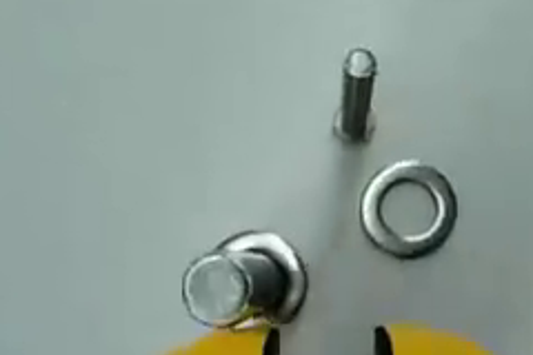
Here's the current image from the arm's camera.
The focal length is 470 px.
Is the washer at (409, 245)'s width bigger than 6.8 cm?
no
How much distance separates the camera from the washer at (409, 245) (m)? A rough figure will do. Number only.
0.17
